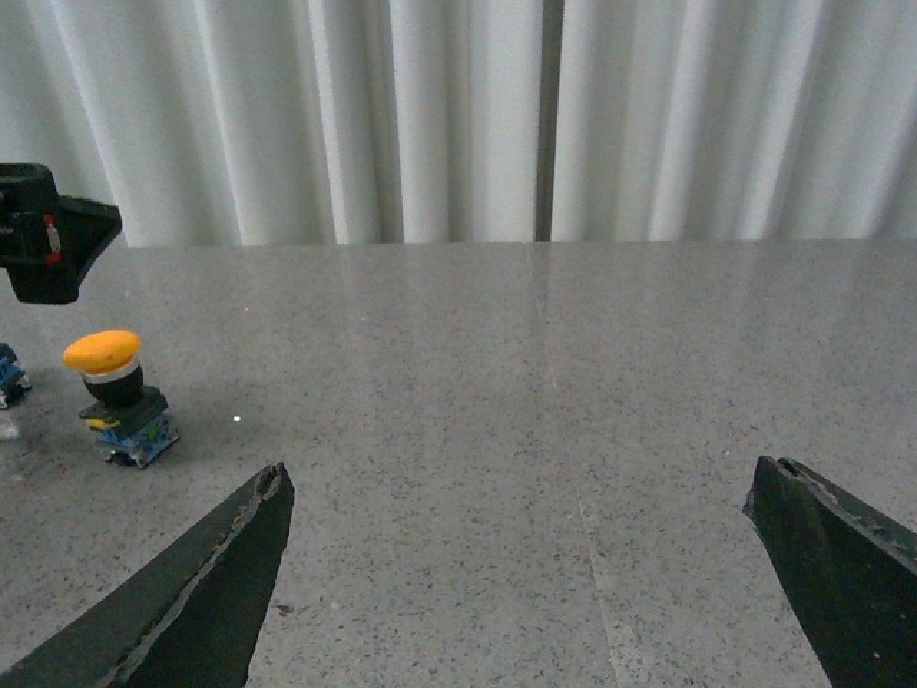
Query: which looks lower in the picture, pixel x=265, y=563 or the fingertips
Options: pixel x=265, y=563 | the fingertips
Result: pixel x=265, y=563
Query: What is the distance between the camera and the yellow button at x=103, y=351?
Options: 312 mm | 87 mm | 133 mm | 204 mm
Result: 312 mm
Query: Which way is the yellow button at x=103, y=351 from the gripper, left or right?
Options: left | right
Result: left
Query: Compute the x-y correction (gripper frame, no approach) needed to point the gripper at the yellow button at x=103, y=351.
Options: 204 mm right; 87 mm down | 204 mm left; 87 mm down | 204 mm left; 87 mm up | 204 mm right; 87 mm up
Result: 204 mm left; 87 mm down
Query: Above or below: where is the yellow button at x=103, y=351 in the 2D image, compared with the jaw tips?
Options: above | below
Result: above
